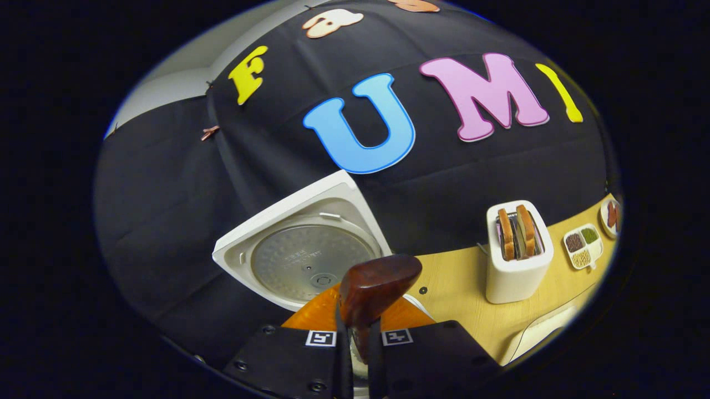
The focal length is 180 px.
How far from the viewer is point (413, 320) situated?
78 mm

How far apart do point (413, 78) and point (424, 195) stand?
404mm

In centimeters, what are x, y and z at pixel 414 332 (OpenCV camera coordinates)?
(2.8, 7.1, 6.1)

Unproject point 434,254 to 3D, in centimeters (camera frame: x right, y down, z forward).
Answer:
(25.5, 18.6, 52.5)

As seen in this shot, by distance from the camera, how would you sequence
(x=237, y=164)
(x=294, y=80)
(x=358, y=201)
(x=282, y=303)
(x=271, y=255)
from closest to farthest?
(x=358, y=201), (x=271, y=255), (x=282, y=303), (x=294, y=80), (x=237, y=164)

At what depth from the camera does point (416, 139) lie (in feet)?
1.477

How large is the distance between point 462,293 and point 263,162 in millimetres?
831

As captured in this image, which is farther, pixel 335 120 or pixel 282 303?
pixel 335 120

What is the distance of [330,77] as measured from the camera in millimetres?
417

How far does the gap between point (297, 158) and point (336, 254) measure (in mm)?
486

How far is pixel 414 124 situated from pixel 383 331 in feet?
1.673

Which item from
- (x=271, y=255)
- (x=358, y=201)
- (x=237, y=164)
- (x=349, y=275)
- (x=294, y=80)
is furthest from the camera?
(x=237, y=164)

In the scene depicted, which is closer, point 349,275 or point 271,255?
point 349,275

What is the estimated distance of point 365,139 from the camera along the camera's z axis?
0.491 m

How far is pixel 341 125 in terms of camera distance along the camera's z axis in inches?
18.97

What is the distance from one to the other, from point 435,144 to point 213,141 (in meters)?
1.006

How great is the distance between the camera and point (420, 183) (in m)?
0.504

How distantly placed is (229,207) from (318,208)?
2.364ft

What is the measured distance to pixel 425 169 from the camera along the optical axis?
484 mm

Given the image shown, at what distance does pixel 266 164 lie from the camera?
0.630 m

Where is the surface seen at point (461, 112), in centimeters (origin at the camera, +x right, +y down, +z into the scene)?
(29.1, -28.9, 36.7)

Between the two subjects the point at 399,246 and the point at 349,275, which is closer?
the point at 349,275

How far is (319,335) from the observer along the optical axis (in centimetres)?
6.1
